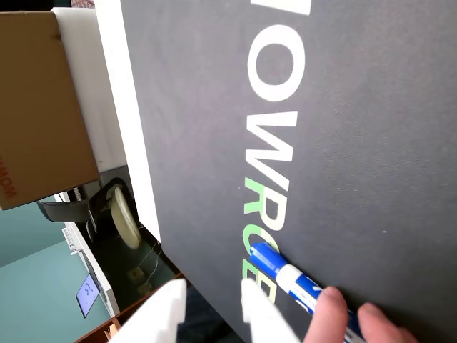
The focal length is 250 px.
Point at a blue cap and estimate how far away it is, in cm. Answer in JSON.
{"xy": [265, 257], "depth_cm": 18.6}
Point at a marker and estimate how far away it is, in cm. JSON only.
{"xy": [294, 282], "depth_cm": 16.8}
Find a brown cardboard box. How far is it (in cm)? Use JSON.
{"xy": [46, 157], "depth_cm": 63.1}
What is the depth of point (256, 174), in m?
0.18
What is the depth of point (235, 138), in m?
0.18
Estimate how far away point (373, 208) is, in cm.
12.3
